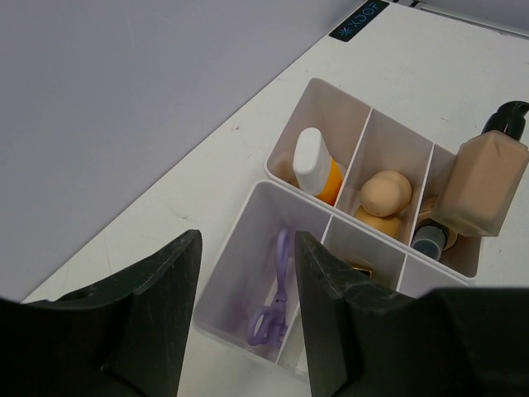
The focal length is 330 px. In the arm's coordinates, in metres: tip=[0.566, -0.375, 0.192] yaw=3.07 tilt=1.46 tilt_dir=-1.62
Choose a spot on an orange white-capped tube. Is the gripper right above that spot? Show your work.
Orange white-capped tube: pixel (316, 165)
Going straight down, the gripper lands at: (284, 321)
Error right in the image ≈ 0.036 m
Error up in the image ≈ 0.054 m
Image right, in the arm's axes = (cos(yaw), sin(yaw)) = (cos(3.07), sin(3.07)) = (-0.997, 0.072)
Image up, in the arm's axes = (-sin(yaw), cos(yaw)) = (-0.072, -0.997)
Move = error right * image right + error up * image up = 0.036 * (-0.997, 0.072) + 0.054 * (-0.072, -0.997) = (-0.040, -0.051) m
New position = tip + move = (0.566, -0.375) + (-0.040, -0.051) = (0.526, -0.426) m
Distance to move = sqrt((-0.040)^2 + (-0.051)^2) = 0.065 m
Lined up (within 0.02 m)? 0.065 >= 0.02, so no
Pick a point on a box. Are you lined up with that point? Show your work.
Box: pixel (230, 265)
Going straight down, the gripper lands at: (284, 321)
Error right in the image ≈ -0.019 m
Error up in the image ≈ 0.007 m
Image right, in the arm's axes = (cos(yaw), sin(yaw)) = (cos(3.07), sin(3.07)) = (-0.997, 0.072)
Image up, in the arm's axes = (-sin(yaw), cos(yaw)) = (-0.072, -0.997)
Move = error right * image right + error up * image up = -0.019 * (-0.997, 0.072) + 0.007 * (-0.072, -0.997) = (0.018, -0.008) m
New position = tip + move = (0.566, -0.375) + (0.018, -0.008) = (0.584, -0.383) m
Distance to move = sqrt(0.018^2 + (-0.008)^2) = 0.01970 m
Lined up (within 0.02 m)? 0.01970 < 0.02, so yes
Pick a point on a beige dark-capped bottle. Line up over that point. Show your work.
Beige dark-capped bottle: pixel (483, 186)
Going straight down, the gripper lands at: (284, 321)
Error right in the image ≈ 0.147 m
Error up in the image ≈ 0.060 m
Image right, in the arm's axes = (cos(yaw), sin(yaw)) = (cos(3.07), sin(3.07)) = (-0.997, 0.072)
Image up, in the arm's axes = (-sin(yaw), cos(yaw)) = (-0.072, -0.997)
Move = error right * image right + error up * image up = 0.147 * (-0.997, 0.072) + 0.060 * (-0.072, -0.997) = (-0.151, -0.049) m
New position = tip + move = (0.566, -0.375) + (-0.151, -0.049) = (0.415, -0.424) m
Distance to move = sqrt((-0.151)^2 + (-0.049)^2) = 0.159 m
Lined up to begin with (within 0.02 m)? 0.159 >= 0.02, so no
